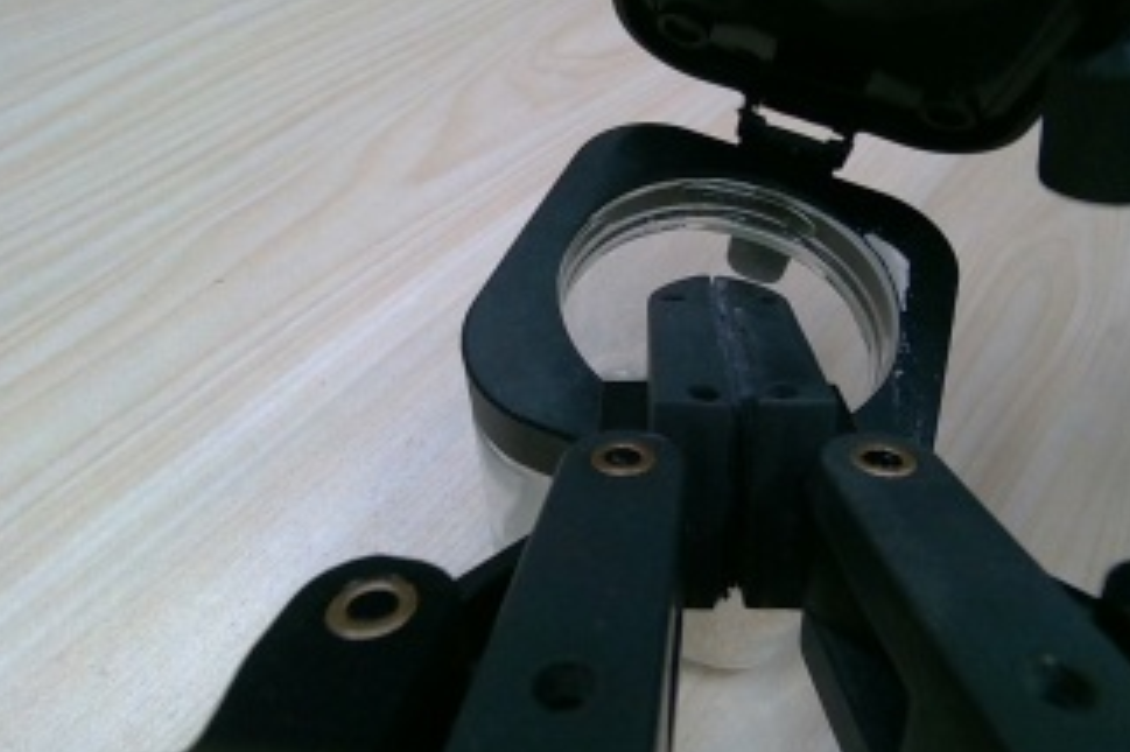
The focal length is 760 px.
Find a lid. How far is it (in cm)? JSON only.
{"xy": [879, 29], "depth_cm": 11.1}
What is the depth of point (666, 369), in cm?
9.0
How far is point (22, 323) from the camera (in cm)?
20.1
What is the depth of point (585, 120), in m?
0.278
